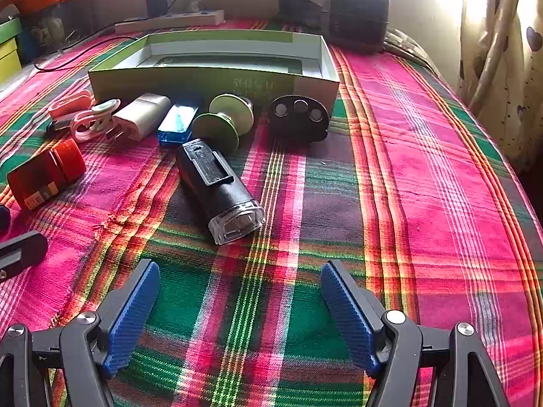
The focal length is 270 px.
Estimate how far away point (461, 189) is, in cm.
15.8
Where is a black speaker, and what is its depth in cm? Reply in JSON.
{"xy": [359, 13], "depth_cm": 33.6}
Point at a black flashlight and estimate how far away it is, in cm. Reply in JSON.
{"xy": [218, 190], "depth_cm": 13.1}
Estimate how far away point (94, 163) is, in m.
0.178
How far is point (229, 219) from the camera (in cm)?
12.4
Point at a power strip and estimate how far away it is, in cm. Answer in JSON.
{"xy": [171, 20], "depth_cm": 48.0}
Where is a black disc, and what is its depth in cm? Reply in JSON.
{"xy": [298, 117], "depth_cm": 18.7}
